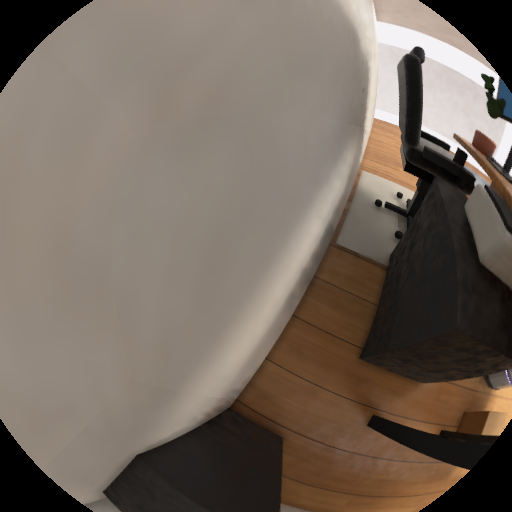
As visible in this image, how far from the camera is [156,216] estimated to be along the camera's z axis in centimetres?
8.4

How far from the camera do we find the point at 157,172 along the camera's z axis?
73 mm

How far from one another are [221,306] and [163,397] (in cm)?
13.6

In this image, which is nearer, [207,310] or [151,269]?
[151,269]

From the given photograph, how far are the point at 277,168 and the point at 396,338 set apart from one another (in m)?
0.611

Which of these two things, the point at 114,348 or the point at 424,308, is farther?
the point at 424,308

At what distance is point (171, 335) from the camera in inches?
5.11

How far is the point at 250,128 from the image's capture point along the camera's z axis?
11.2 centimetres

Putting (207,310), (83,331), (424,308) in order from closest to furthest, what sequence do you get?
(83,331) → (207,310) → (424,308)

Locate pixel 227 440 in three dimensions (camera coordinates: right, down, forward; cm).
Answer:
(-8.2, 53.3, 33.0)

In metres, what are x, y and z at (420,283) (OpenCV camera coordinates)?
(0.530, 0.089, 0.415)

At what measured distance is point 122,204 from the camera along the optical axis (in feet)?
0.212

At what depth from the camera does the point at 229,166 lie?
114 millimetres

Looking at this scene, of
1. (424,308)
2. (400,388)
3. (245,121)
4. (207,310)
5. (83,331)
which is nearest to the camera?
(83,331)

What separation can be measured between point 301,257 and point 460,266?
0.434m

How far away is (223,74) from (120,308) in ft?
0.489

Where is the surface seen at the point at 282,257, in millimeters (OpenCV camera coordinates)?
(44, 2, 302)

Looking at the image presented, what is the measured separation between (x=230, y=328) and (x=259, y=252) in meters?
0.111

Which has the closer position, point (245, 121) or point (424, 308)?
point (245, 121)

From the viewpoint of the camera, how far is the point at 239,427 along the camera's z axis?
0.451 meters

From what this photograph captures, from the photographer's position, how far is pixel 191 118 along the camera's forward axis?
0.237 ft

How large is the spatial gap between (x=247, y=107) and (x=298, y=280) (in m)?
0.503

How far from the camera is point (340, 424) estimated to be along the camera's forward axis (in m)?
0.487
